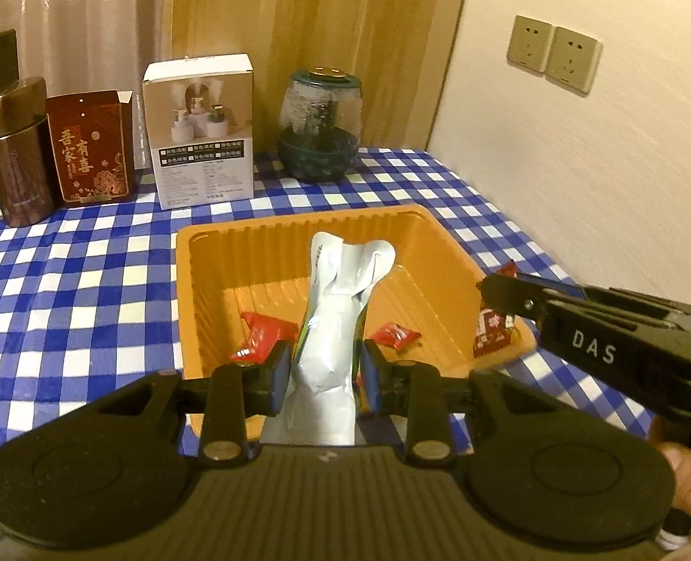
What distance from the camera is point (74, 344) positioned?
0.851 ft

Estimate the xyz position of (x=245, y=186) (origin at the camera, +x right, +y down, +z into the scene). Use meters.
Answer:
(-0.136, -0.126, 0.459)

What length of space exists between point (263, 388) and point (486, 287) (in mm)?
139

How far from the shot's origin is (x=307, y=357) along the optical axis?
0.465ft

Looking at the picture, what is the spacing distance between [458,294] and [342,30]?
451mm

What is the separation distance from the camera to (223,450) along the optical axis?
0.061 m

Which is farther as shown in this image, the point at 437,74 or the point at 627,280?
the point at 437,74

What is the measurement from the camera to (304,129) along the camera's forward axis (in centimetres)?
46.3

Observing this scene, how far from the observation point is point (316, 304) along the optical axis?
0.527 feet

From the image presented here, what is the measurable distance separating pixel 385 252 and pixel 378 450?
0.118m

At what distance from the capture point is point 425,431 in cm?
6.8

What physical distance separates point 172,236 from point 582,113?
1.903 feet

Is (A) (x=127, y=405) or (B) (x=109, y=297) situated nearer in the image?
(A) (x=127, y=405)

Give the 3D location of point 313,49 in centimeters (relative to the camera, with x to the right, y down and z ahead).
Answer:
(-4.7, -36.7, 48.2)

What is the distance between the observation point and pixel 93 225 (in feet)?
1.251

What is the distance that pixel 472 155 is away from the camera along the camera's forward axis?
0.610m

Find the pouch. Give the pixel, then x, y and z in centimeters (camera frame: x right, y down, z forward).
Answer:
(336, 321), at (-0.4, 1.8, 15.3)

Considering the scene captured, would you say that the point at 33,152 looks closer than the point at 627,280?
Yes
